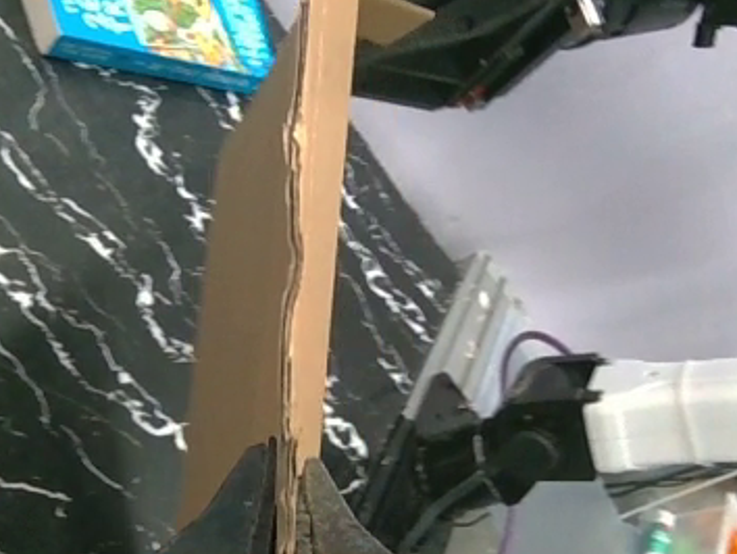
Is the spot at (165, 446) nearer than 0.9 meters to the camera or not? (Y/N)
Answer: Y
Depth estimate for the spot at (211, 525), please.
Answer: ~0.100 meters
